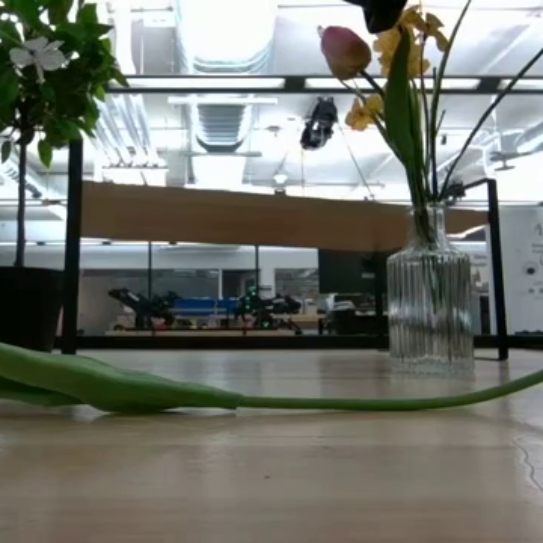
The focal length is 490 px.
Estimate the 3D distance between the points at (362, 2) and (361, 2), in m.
0.001
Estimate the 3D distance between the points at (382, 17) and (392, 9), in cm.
0.9
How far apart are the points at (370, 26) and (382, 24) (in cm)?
2.2
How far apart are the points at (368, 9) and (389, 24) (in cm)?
3.3
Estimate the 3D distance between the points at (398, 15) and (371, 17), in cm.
3.4
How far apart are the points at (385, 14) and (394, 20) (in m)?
0.01
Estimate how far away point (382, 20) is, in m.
0.37
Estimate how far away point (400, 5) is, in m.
0.36
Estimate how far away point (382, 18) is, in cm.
36.8
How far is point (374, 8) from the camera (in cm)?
35.2
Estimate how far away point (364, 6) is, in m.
0.35
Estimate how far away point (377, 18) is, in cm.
37.1
